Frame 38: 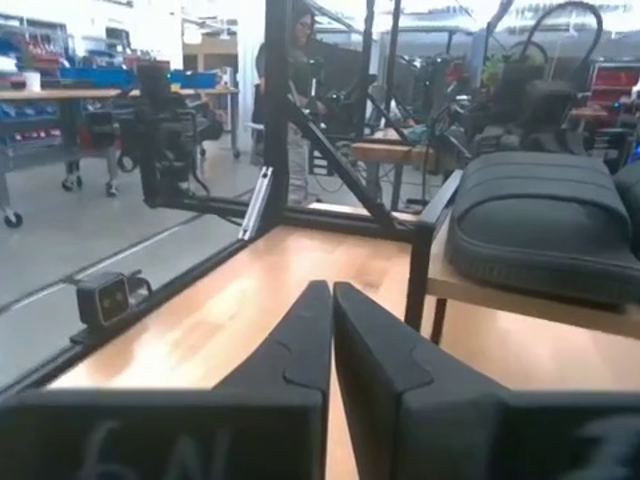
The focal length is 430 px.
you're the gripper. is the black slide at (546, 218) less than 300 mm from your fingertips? yep
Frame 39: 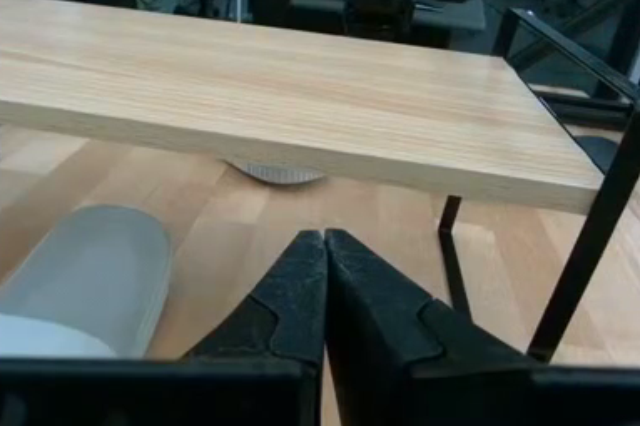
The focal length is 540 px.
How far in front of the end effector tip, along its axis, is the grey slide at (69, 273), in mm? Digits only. 173
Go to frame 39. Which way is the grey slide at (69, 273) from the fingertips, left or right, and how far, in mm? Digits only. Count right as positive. -129
